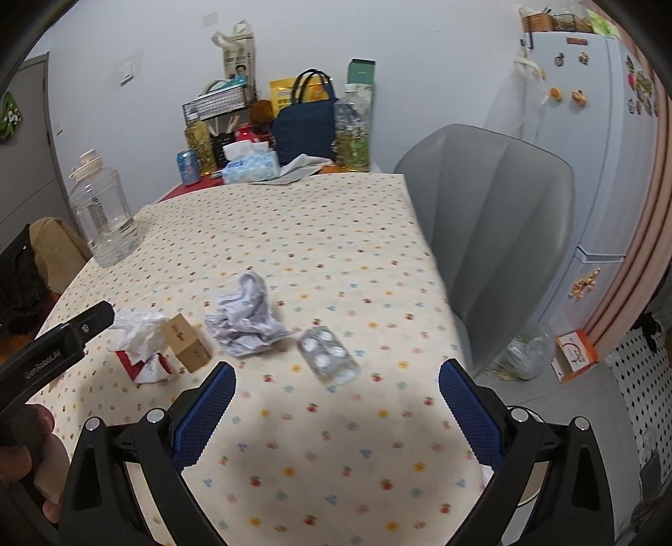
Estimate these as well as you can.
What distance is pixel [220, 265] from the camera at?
I'd estimate 32.4 cm.
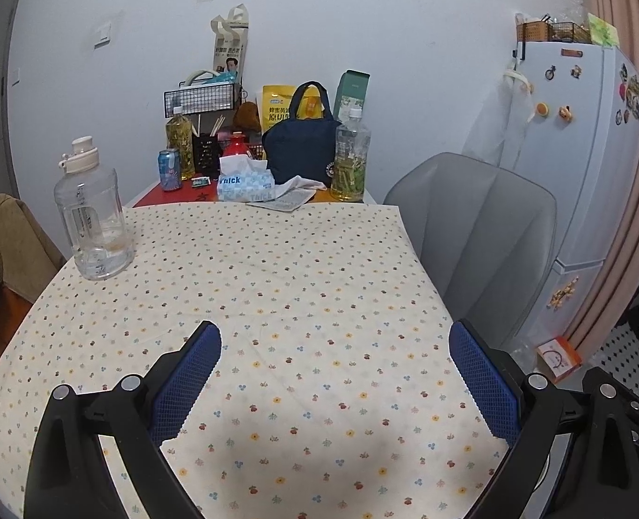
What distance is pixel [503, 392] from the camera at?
I'd estimate 6.4 cm.
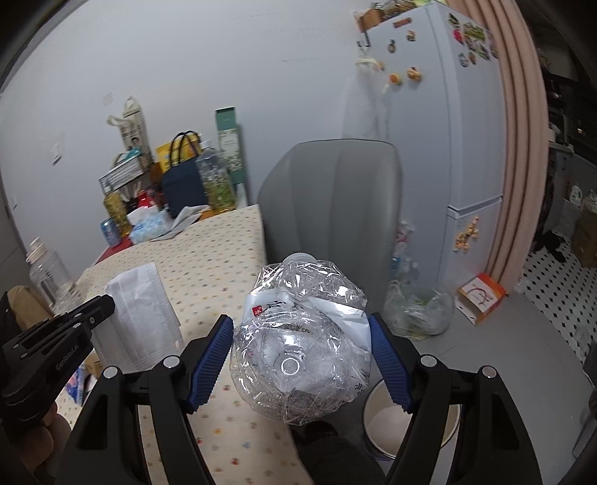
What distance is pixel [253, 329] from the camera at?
I'd estimate 10.9 cm.
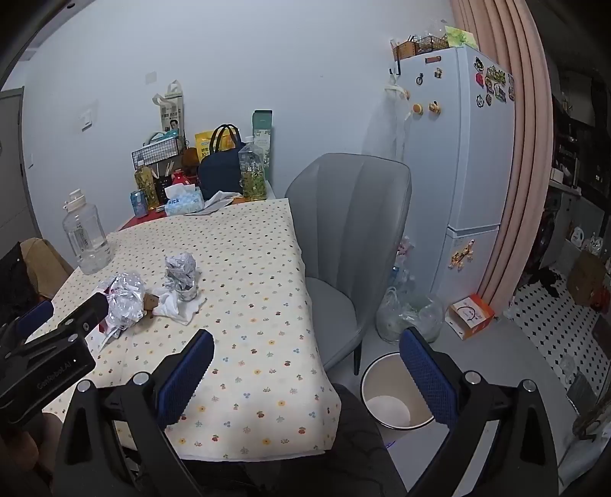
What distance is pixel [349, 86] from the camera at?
I'd estimate 97.0 cm.
